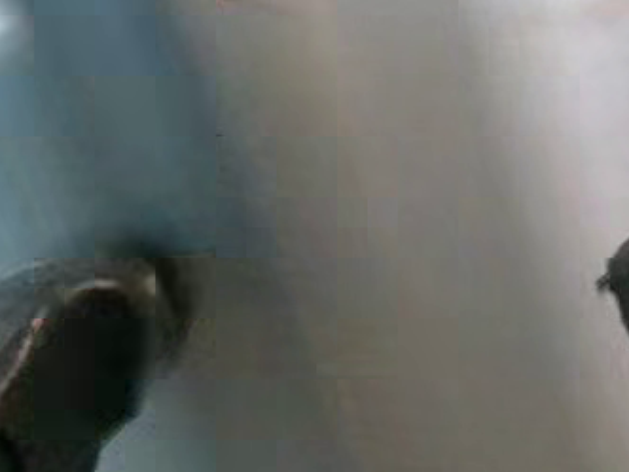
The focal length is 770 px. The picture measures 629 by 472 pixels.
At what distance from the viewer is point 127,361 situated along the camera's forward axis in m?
0.085

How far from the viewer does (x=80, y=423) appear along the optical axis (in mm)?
80

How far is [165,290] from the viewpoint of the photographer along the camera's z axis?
0.349 ft

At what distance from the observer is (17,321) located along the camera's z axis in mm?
69
